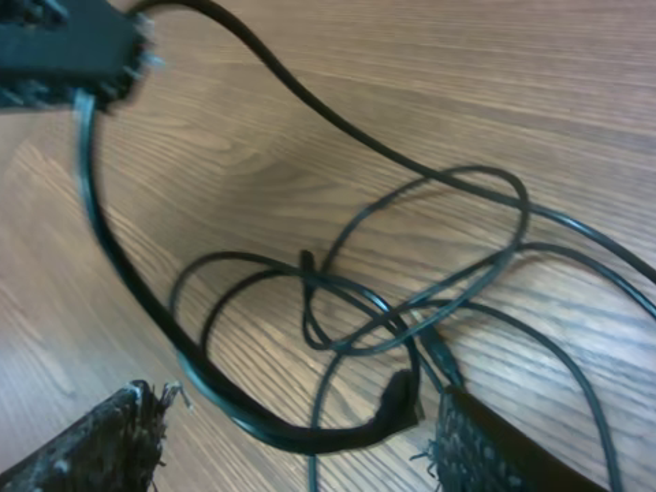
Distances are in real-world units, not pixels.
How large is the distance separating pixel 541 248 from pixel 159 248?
332 millimetres

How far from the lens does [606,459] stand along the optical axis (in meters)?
0.213

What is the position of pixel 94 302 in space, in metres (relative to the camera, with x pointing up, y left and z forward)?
(-0.059, 0.241, 0.445)

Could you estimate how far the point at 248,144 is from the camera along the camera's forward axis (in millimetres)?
415

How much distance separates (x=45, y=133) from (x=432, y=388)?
2.255ft

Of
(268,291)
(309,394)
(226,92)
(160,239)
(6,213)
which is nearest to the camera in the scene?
(309,394)

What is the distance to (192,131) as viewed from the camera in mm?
466

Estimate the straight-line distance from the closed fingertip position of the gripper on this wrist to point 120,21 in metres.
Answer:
0.095

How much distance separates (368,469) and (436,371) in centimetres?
7.0

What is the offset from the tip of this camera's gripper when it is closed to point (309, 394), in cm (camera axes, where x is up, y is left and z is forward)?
(-6.4, 0.7, 20.0)

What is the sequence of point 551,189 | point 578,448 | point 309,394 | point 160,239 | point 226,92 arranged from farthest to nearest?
1. point 226,92
2. point 160,239
3. point 309,394
4. point 551,189
5. point 578,448

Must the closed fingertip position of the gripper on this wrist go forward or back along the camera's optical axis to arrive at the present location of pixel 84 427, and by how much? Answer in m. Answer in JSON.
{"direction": "back", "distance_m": 0.027}

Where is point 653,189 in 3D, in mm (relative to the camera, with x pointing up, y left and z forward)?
(30, -173, 244)

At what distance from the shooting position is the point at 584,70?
0.285m

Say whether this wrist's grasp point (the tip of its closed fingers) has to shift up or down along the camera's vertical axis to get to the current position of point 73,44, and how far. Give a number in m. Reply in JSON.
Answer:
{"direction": "up", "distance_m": 0.077}

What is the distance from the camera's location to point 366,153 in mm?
343

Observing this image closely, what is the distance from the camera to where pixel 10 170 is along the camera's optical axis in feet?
2.211

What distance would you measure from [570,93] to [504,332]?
157mm

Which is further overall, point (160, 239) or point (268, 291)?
point (160, 239)

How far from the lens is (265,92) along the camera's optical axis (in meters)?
0.430

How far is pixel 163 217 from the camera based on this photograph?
17.24 inches

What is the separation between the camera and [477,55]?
32.7 cm

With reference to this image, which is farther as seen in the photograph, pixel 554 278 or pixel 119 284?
pixel 119 284

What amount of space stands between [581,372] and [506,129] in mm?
156

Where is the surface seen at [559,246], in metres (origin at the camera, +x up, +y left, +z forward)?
(0.000, -0.130, 0.255)

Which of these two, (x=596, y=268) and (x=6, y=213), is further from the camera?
(x=6, y=213)

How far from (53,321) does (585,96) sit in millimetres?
527
